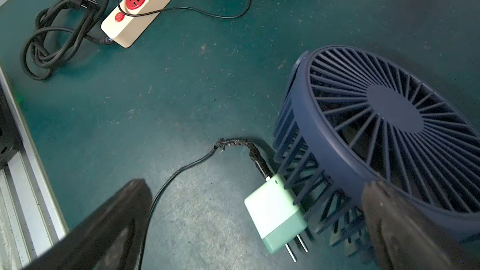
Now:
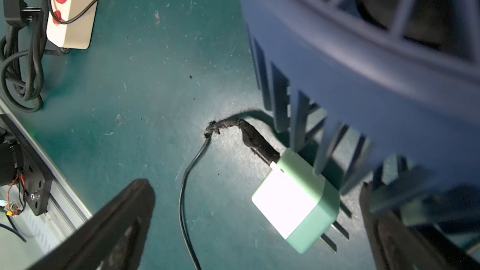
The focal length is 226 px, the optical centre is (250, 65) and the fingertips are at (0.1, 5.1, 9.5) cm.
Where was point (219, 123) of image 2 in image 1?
[230, 140]
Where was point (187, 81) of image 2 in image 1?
[210, 102]
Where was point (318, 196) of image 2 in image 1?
[297, 207]
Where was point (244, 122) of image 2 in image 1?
[252, 143]
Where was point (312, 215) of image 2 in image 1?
[289, 221]
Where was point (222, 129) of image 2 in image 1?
[229, 146]
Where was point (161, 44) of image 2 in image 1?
[198, 68]
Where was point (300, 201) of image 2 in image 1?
[283, 208]
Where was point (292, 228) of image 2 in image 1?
[271, 230]
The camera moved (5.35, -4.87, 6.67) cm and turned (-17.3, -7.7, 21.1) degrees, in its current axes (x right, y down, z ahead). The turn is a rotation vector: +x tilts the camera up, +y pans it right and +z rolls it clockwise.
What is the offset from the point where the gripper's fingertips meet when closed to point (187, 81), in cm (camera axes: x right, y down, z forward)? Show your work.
Same point in image 1: (210, 102)
Lens distortion: small
Corrected for the turn = (210, 102) rotated by (17.3, 7.7, -21.1) degrees = (244, 41)
Disparity in x = 244 − 187 = 57 px
Pixels from centre = 244 − 250 = -6 px
Depth = (focal length × move right − pixels from centre × move ahead) / disparity = (226 × 5.35 − (-6) × 6.67) / 57 = (1209.1 − (-40.02)) / 57 = 1249.12 / 57 = 21.9 cm
Right of the camera ≈ -6.2 cm
Down from the camera ≈ 1.4 cm
From the fingertips = (right, down, depth) − fingertips = (-6.2, 1.4, 21.9) − (0.1, 5.1, 9.5) = (-6.3, -3.7, 12.4) cm
Between the fingers? no
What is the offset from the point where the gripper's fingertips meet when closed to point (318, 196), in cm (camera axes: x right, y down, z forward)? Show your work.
Same point in image 1: (297, 207)
Lens distortion: small
Corrected for the turn = (297, 207) rotated by (17.3, 7.7, -21.1) degrees = (355, 102)
Disparity in y = 102 − 196 = -94 px
Pixels from centre = 102 − 65 = 37 px
Depth = (focal length × move down − pixels from centre × move ahead) / disparity = (226 × (-4.87) − 37 × 6.67) / (-94) = (-1100.62 − 246.79) / (-94) = -1347.41 / (-94) = 14.3 cm
Right of the camera ≈ 4.3 cm
Down from the camera ≈ 7.7 cm
From the fingertips = (right, down, depth) − fingertips = (4.3, 7.7, 14.3) − (0.1, 5.1, 9.5) = (4.2, 2.6, 4.8) cm
Between the fingers? no
